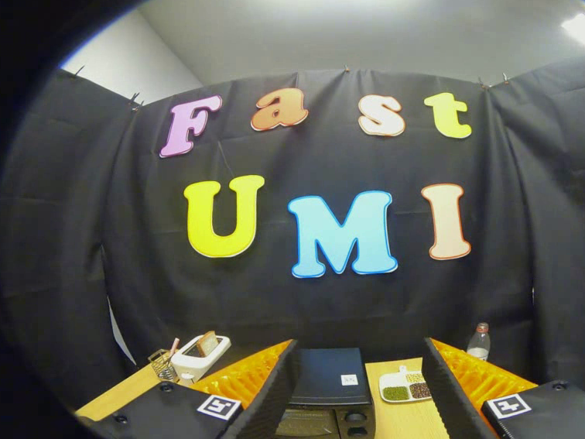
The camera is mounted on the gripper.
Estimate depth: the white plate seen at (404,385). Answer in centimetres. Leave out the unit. 47.2
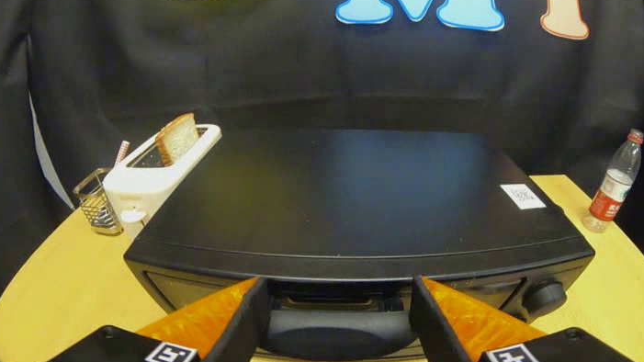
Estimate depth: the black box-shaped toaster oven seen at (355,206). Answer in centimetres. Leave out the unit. 20.0
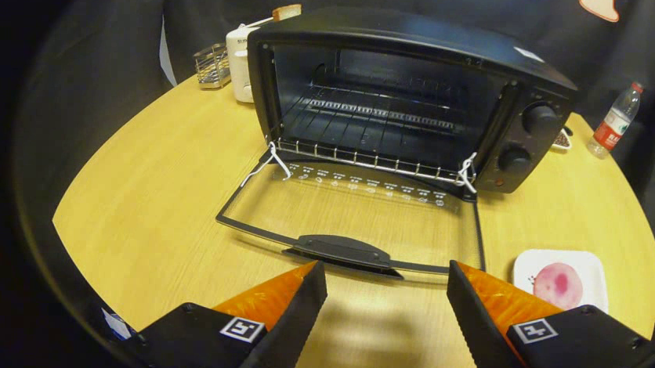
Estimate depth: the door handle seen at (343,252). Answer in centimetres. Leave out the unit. 20.9
